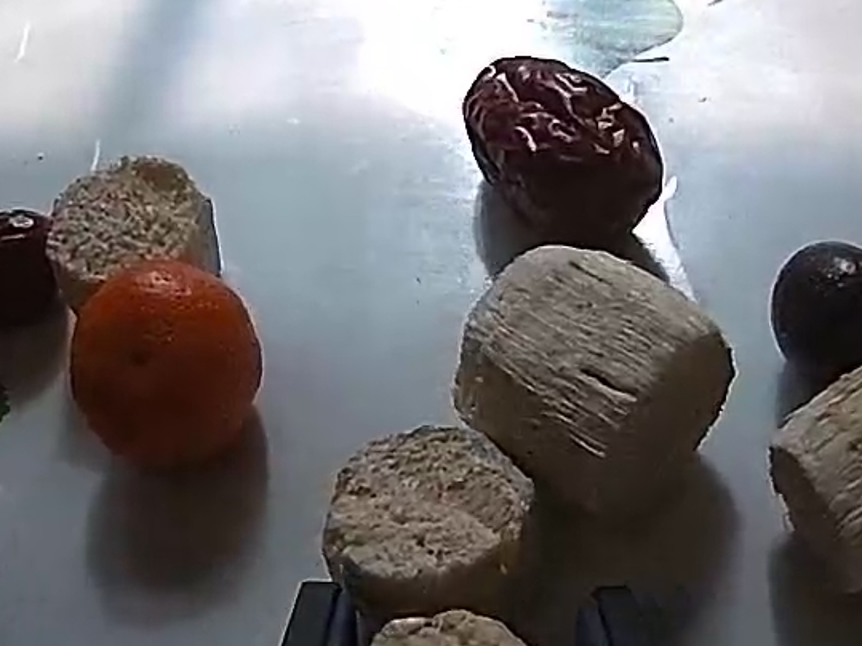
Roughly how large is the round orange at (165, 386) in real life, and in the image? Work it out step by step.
Physical size ≈ 3.2 cm
Edge pixels: (165, 261), (165, 467)
Size in pixels = 467 - 261 = 206 px
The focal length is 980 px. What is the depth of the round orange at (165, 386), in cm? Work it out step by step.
Depth = focal length × physical size / size in pixels = 980 × 3.2 / 206 = 15.2 cm
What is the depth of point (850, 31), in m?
0.209
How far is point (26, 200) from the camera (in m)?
0.211
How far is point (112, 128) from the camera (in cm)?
22.2
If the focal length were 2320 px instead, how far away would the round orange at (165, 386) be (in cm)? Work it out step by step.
Depth = focal length × physical size / size in pixels = 2320 × 3.2 / 206 = 36.0 cm
